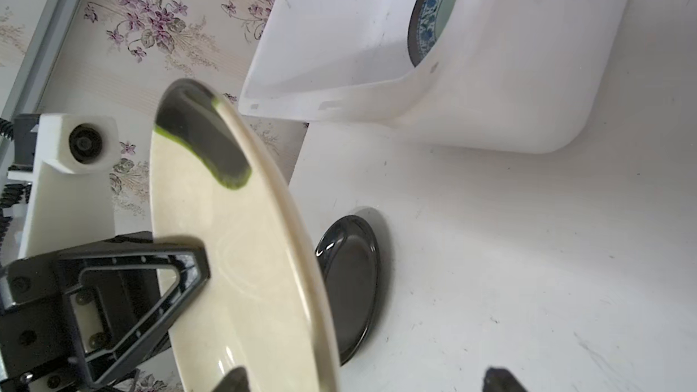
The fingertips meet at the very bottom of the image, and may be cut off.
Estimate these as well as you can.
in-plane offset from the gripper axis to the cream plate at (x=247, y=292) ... left: 4.5 cm, then down: 2.4 cm
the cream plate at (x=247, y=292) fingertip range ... 7.6 cm
